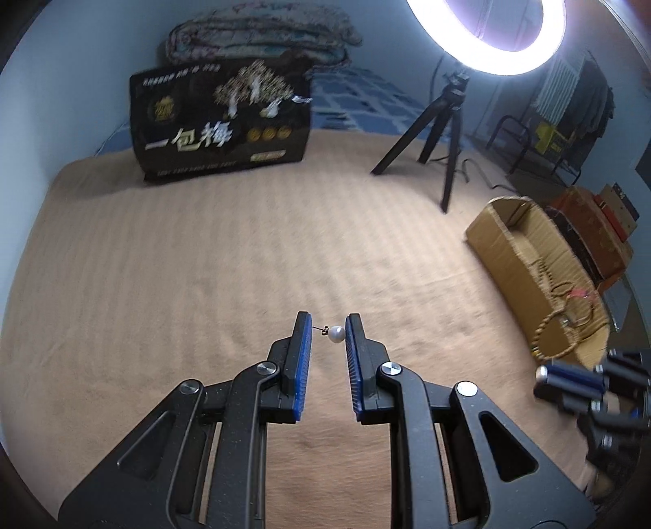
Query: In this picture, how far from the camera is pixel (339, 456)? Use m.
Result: 0.14m
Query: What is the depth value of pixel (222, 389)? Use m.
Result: 0.07m
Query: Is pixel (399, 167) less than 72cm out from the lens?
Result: yes
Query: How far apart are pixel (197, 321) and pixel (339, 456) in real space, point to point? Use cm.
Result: 15cm
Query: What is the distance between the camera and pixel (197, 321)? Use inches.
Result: 7in
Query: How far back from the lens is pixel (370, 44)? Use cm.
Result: 108cm
